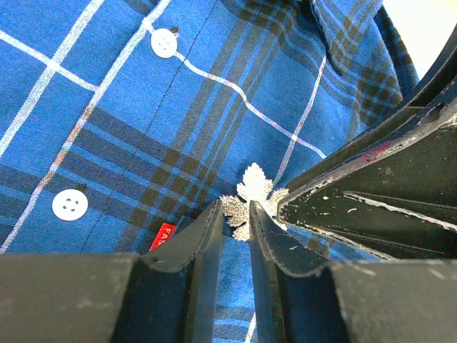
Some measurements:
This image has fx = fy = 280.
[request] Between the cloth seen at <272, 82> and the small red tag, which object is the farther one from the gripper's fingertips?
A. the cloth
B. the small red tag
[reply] A
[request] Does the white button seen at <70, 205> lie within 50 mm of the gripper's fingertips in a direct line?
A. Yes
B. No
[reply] B
